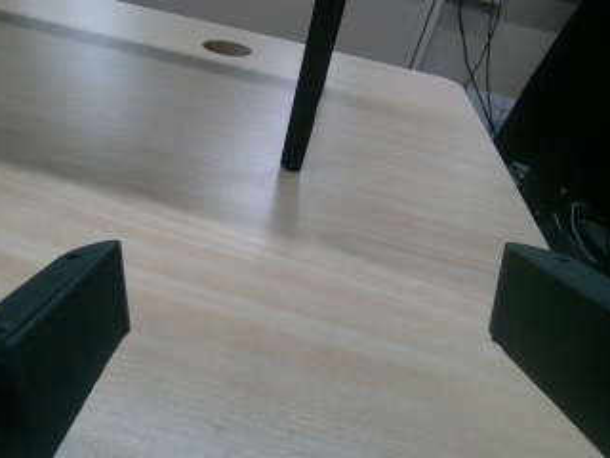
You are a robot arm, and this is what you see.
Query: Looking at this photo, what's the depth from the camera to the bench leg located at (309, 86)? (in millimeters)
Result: approx. 329 mm
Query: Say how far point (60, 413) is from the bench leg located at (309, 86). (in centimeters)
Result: approx. 30.4 cm
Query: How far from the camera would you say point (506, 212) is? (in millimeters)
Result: approx. 406 mm
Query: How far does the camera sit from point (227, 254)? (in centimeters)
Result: approx. 27.6 cm
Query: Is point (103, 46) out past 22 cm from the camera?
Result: yes
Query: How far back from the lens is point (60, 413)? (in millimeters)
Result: approx. 64 mm
